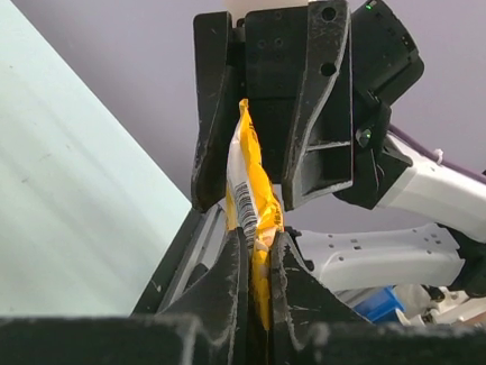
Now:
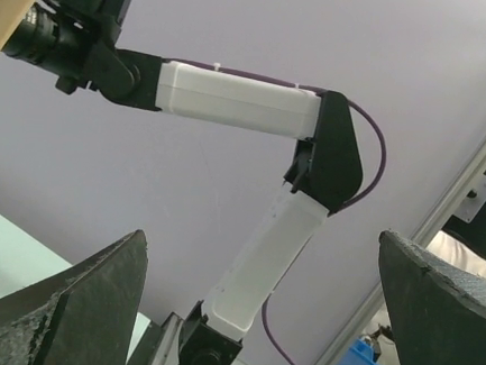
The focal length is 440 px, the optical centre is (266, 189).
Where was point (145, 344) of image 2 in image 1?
[185, 231]
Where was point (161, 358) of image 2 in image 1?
[199, 252]
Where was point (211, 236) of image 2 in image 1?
hidden
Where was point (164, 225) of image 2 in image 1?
hidden
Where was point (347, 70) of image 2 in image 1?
out of view
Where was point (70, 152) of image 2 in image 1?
out of view
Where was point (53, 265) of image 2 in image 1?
[101, 119]
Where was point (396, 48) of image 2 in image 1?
out of view
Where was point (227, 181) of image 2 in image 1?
hidden
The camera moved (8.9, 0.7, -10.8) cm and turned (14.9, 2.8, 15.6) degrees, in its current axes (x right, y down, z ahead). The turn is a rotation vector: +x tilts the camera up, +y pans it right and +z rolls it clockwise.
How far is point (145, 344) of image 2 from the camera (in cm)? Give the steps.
Match in image 1: (185, 231)
Lens distortion: small
Without the rotation = (185, 231) rotated by (-14.9, -2.8, -15.6) degrees = (188, 378)
Shift in x = 188 - 145 = 43 px
Pixels from centre = 188 - 266 = -78 px
Depth = (focal length * move right - pixels from centre * move ahead) / shift = (440 * 8.9 - (-78) * (-10.8)) / 43 = (3916 - 842.4) / 43 = 3073.6 / 43 = 71.5 cm
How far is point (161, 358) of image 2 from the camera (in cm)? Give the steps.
Match in image 1: (199, 252)
Lens distortion: small
Without the rotation = (199, 252) rotated by (-14.9, -2.8, -15.6) degrees = (208, 397)
Shift in x = 208 - 161 = 47 px
Pixels from centre = 208 - 266 = -58 px
Depth = (focal length * move right - pixels from centre * move ahead) / shift = (440 * 8.9 - (-58) * (-10.8)) / 47 = (3916 - 626.4) / 47 = 3289.6 / 47 = 70.0 cm
